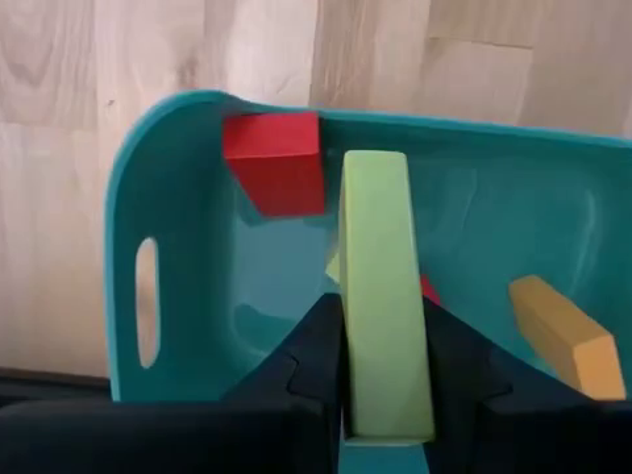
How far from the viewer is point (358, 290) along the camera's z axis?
85mm

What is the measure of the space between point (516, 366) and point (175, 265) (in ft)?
0.436

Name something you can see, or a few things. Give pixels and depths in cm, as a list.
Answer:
- teal bin (166,171): 14.1 cm
- red block (275,161): 13.6 cm
- light green bar (383,296): 8.4 cm
- orange block (568,339): 15.0 cm

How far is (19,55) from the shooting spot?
0.188 metres

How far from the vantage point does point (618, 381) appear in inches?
5.77

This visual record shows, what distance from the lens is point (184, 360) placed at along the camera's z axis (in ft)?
0.589

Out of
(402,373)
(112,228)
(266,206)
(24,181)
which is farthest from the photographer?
(24,181)

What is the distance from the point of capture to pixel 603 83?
184 mm

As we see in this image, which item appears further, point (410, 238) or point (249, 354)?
point (249, 354)

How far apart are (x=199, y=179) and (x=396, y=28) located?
0.105 metres

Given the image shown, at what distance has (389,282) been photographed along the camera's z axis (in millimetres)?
86

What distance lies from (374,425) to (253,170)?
0.093 m

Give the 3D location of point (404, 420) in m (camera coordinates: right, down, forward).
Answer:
(0.015, 0.032, 0.073)

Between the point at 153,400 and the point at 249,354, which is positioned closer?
the point at 153,400

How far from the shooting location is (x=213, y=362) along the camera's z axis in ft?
0.668

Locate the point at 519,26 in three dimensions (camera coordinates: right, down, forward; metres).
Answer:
(0.087, -0.089, 0.179)

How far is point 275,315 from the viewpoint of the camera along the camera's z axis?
215 millimetres

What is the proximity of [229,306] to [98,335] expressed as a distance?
0.073 m
